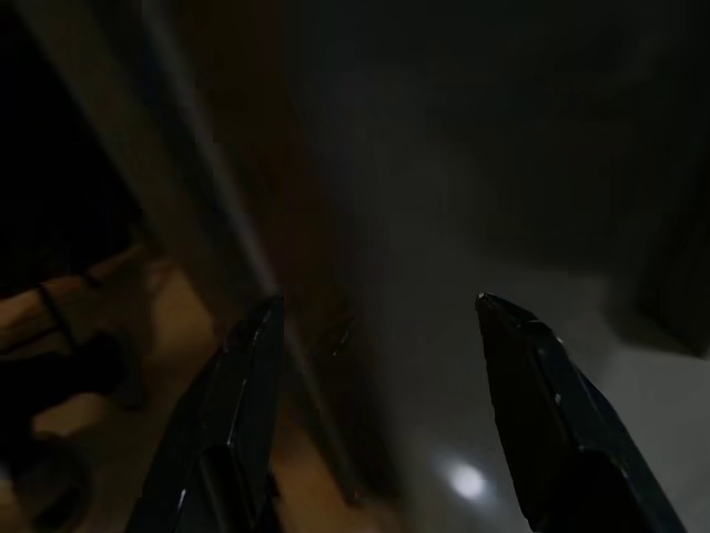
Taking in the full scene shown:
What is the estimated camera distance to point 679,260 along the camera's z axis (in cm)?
82.6

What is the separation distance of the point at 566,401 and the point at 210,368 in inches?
2.42

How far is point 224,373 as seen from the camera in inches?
3.14

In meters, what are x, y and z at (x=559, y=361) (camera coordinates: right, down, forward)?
(0.036, 0.018, 0.081)

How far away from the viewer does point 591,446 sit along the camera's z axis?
0.219 ft

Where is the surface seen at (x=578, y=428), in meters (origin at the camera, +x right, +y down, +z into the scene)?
(0.034, 0.025, 0.069)

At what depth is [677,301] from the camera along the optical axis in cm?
87.3

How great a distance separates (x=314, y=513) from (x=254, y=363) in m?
0.87

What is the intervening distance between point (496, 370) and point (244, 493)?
0.06 metres

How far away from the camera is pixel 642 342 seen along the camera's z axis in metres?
0.91

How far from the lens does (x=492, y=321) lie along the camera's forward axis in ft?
0.34

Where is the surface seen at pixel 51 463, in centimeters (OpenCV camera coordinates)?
(-59.8, 39.0, 87.4)

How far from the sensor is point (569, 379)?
7.7 cm

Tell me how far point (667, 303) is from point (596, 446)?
1.01 meters

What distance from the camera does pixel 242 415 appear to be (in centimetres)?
7.5

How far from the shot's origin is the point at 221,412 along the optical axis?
0.07m

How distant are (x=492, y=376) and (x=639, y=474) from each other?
38mm
